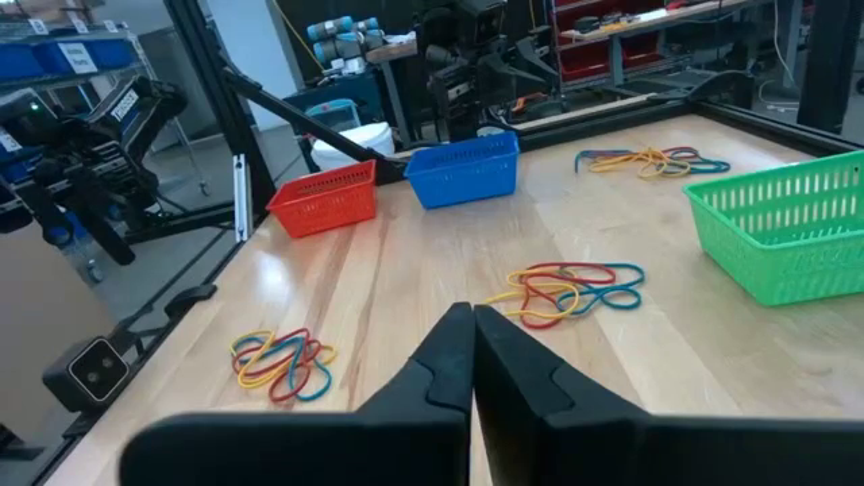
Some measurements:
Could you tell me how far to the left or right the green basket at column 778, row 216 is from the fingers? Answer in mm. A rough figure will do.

right: 274mm

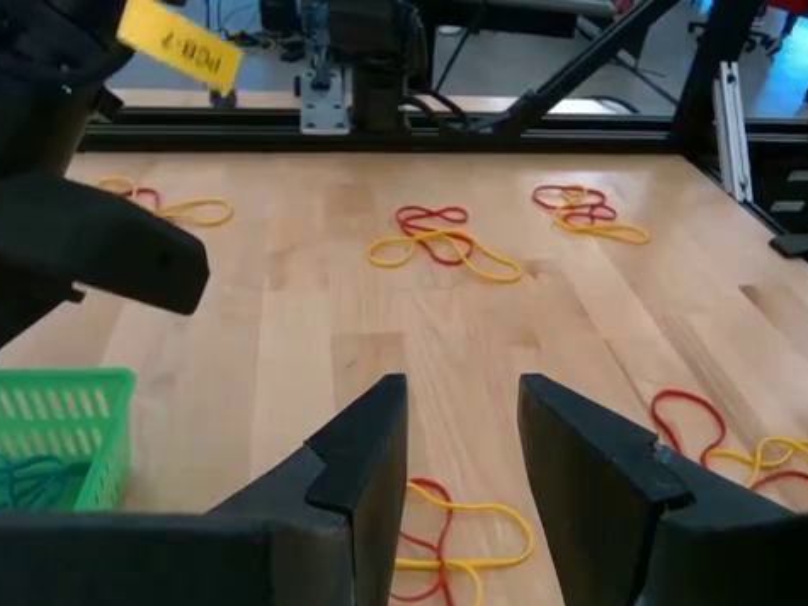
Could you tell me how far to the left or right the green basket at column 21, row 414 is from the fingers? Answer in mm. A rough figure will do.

left: 199mm

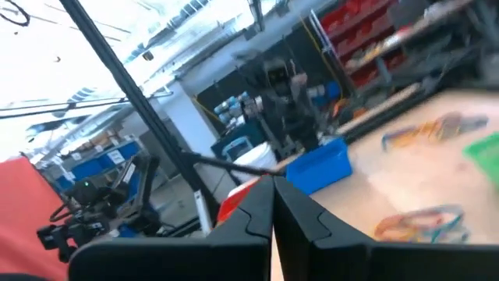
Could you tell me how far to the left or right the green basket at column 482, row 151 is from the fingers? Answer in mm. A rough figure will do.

right: 284mm

